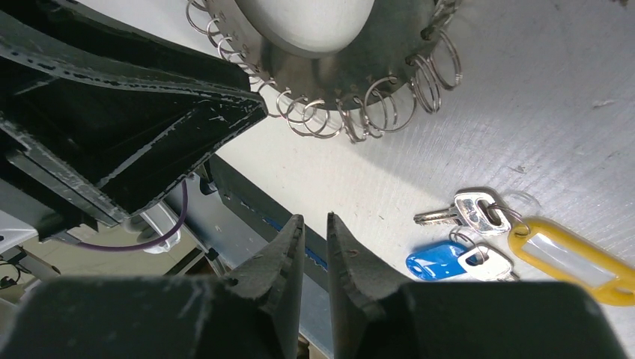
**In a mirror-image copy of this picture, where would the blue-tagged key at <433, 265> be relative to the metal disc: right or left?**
left

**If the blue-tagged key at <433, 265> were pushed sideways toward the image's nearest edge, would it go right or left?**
right

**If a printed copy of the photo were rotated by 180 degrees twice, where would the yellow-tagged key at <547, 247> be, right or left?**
right

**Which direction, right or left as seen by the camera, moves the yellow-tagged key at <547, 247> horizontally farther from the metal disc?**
right

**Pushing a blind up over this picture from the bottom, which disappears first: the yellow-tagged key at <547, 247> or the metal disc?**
the yellow-tagged key

